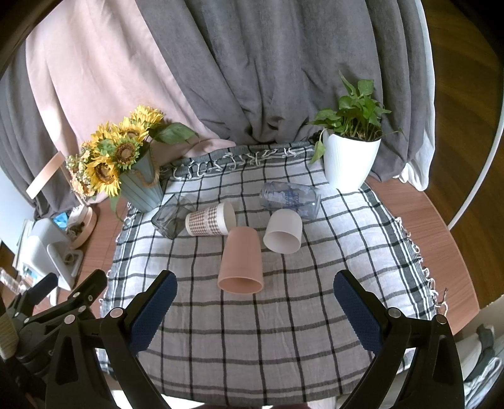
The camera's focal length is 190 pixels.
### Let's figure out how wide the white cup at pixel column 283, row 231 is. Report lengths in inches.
2.5 inches.

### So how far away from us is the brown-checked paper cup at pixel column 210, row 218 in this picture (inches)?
14.5 inches.

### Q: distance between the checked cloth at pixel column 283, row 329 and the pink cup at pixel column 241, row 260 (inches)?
5.3 inches.

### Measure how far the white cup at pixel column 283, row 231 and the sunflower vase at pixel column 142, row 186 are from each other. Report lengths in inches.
14.4 inches.

